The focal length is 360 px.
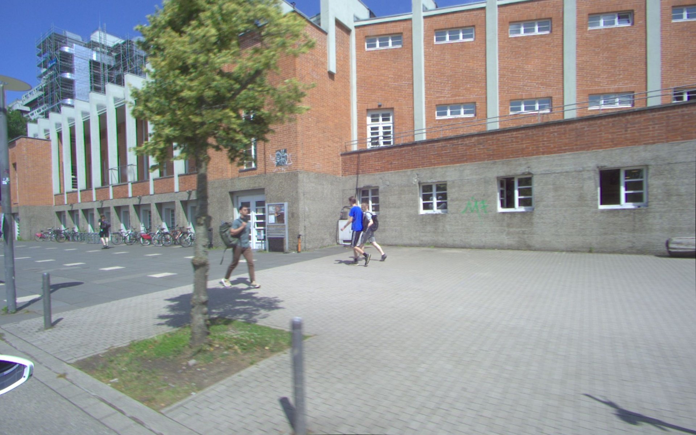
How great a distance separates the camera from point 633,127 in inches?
411

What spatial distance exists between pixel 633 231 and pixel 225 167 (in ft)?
50.6

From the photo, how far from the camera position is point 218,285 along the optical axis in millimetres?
7654

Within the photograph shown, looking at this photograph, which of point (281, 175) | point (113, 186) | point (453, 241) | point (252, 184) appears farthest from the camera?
point (113, 186)

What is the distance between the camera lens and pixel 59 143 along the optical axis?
33.7m

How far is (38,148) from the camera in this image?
107ft

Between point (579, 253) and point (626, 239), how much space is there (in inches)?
49.2

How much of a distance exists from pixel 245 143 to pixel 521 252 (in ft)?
33.8

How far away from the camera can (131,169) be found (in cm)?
2538

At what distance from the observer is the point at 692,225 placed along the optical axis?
977cm

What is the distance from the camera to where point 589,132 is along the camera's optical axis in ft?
36.2

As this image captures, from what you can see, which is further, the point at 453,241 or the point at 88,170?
the point at 88,170

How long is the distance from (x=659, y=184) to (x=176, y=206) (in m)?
24.3

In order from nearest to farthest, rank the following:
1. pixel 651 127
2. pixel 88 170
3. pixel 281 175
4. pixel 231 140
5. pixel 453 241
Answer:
pixel 231 140 → pixel 651 127 → pixel 453 241 → pixel 281 175 → pixel 88 170

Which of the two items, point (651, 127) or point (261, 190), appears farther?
point (261, 190)

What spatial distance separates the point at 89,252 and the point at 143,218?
953 centimetres

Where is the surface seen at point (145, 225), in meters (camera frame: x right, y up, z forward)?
(-12.82, -0.10, 22.52)

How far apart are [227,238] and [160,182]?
19039 mm

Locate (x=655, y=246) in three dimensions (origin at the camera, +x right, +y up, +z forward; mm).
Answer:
(8806, -618, 10195)

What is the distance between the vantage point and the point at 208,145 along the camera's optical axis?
383cm

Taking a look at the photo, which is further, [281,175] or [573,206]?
[281,175]

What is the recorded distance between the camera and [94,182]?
2877 centimetres

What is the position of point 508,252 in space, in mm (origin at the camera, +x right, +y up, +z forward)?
(5277, -890, 11775)
